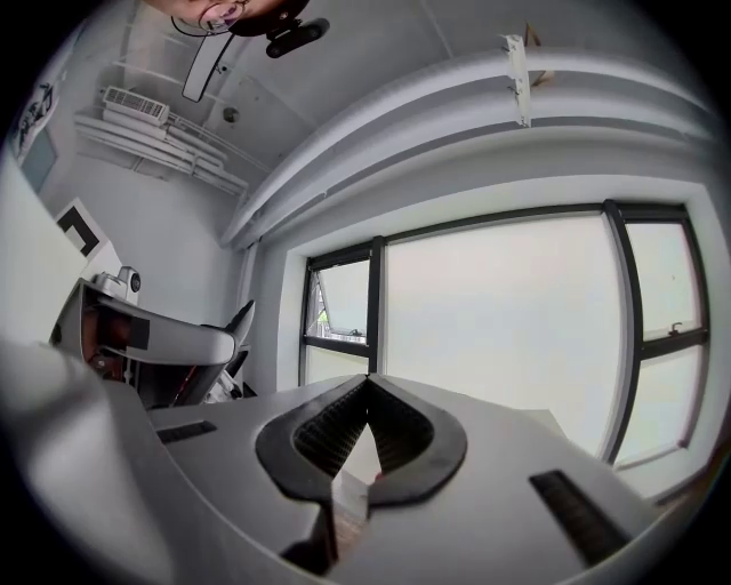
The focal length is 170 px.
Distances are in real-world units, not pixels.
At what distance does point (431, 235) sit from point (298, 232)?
4.001ft

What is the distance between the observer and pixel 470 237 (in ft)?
3.324

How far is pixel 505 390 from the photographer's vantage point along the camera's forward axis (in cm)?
74.9

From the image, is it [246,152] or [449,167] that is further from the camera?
[246,152]

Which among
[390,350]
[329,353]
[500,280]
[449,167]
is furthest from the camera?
[329,353]

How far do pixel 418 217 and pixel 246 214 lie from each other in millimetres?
1433

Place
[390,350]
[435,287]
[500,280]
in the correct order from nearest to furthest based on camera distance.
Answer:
[500,280]
[435,287]
[390,350]

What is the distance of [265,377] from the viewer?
61.70 inches

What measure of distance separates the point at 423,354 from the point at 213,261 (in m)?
2.665

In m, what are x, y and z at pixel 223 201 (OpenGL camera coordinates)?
(-2.066, 1.288, -1.868)

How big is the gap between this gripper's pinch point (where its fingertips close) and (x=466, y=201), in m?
1.054

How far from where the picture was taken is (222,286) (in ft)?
6.290

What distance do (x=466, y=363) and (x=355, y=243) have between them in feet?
4.083

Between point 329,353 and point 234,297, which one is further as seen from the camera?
point 234,297

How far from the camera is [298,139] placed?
166.2 cm

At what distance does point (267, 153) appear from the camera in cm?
179.9

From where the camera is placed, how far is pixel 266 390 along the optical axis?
1524mm

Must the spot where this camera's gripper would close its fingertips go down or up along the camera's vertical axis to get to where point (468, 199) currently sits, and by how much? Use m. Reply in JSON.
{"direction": "up", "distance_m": 0.554}

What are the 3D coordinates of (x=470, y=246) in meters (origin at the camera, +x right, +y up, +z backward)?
(0.660, 0.296, -1.006)

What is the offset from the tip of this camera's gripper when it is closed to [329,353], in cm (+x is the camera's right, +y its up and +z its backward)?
(-35.2, -52.3, -142.6)

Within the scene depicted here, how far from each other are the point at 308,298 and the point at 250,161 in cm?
212.2

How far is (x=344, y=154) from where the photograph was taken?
0.812 m

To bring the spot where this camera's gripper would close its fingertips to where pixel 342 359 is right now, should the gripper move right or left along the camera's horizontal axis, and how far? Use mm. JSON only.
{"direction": "left", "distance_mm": 220}

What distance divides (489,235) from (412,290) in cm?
62.7

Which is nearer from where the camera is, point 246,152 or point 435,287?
point 435,287

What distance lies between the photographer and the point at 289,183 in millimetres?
1680

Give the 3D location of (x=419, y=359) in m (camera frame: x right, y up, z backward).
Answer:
(0.345, -0.451, -1.084)
